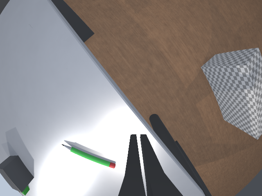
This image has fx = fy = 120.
**Question:** Give me the range from the camera to the pen at (90, 156). No need to be exact.
**Answer:** 0.16 metres.

**Question:** Which object has the greater depth, the spot at (44, 124) or the spot at (47, 177)?
**Answer:** The spot at (47, 177).

**Question:** If I'm looking through this camera, how far away is the box at (21, 169)? No need to be exact.
**Answer:** 0.17 metres.

**Question:** From the spot at (203, 98), how far is the pen at (90, 156)? No need to be exact.
**Answer:** 1.12 metres.

**Question:** The box at (21, 169) to the spot at (44, 124), how far? No need to be exact.
**Answer:** 0.20 metres.

**Question:** the depth at the spot at (184, 192)? No need to be exact.
**Answer:** 0.20 metres.

**Question:** Along the viewing direction, how far away is the spot at (181, 181)? No need to be exact.
**Answer:** 0.19 metres.

**Question:** The spot at (100, 24) closer than the spot at (203, 98)?
**Answer:** Yes.

